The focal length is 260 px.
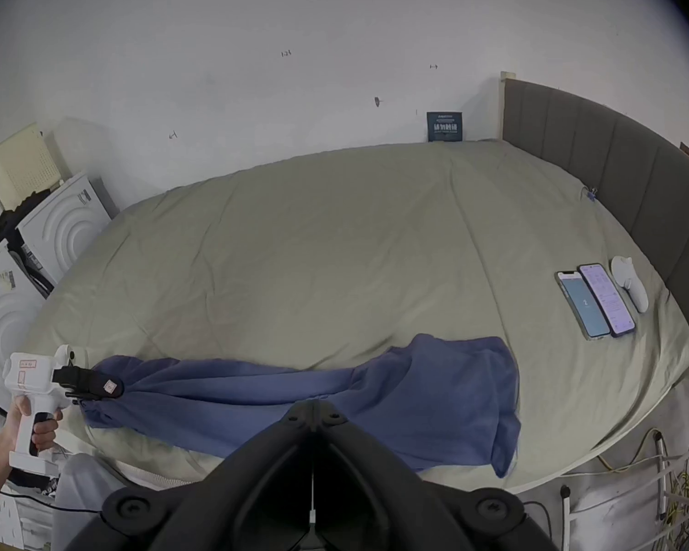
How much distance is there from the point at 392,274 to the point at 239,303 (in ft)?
0.880

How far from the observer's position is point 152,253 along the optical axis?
606 mm

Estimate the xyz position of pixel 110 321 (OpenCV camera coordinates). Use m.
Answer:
(-0.539, 0.098, 0.429)

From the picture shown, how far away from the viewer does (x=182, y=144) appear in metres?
1.017

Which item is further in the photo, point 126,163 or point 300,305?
point 126,163

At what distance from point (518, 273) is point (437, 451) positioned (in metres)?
0.336

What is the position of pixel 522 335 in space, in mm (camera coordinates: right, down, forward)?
(264, 82, 320)

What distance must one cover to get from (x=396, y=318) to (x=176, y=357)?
35.6cm

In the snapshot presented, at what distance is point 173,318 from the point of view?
1.357 ft

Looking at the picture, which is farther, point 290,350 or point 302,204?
point 302,204

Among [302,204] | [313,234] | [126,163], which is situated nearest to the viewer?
[313,234]

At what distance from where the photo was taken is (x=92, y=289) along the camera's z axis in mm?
536

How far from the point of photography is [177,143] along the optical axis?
1008 millimetres

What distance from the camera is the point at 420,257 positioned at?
1.502ft

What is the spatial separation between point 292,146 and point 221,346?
102.6cm

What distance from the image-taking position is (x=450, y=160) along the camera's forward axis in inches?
30.46

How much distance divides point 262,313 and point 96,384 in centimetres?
31.0

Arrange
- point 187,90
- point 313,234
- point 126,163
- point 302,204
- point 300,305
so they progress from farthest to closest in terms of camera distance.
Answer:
point 126,163, point 187,90, point 302,204, point 313,234, point 300,305

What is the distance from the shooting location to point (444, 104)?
0.976 m

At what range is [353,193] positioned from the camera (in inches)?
26.09

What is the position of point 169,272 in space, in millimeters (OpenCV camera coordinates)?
(-413, -13, 524)

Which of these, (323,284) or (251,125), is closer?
(323,284)

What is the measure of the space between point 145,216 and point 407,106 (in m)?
1.222
